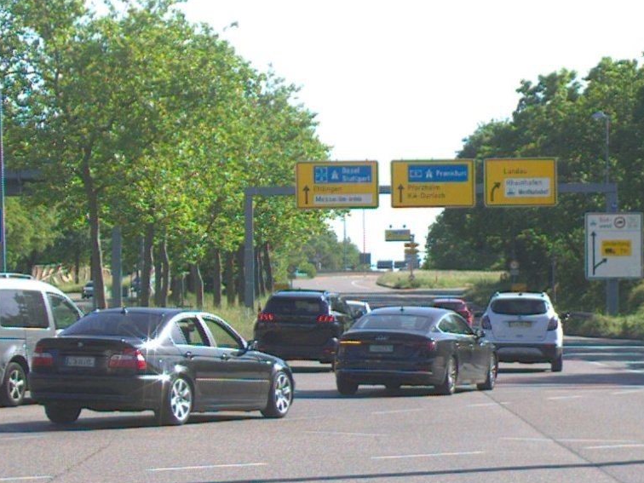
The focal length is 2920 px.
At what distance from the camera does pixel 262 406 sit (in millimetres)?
35818

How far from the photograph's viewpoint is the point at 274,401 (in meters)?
36.0

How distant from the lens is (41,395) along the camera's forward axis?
33.7m

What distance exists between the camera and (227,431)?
32.1 meters

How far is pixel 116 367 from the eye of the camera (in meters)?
33.2
